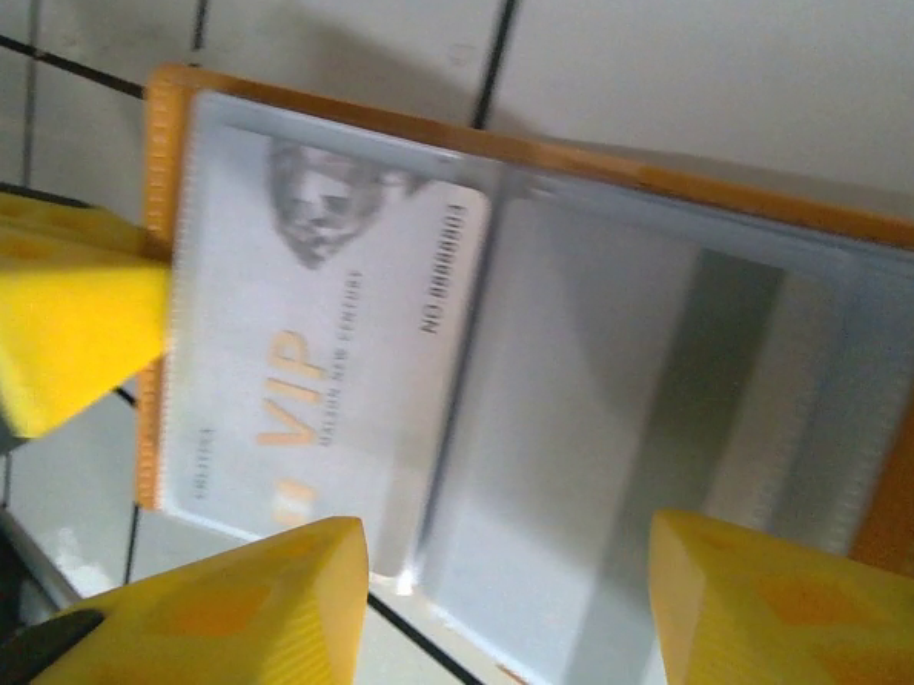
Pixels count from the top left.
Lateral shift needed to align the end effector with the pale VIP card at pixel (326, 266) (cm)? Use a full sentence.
Centering the tool tip on the pale VIP card at pixel (326, 266) calls for a sideways translation of 3.4 cm left.
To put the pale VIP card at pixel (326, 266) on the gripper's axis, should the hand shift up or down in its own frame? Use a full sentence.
In the gripper frame, pointing straight at the pale VIP card at pixel (326, 266) requires the gripper to move up.
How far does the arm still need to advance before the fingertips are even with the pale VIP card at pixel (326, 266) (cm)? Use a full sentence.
Measured along the approach axis, the fingertips are short of the pale VIP card at pixel (326, 266) by 4.1 cm.
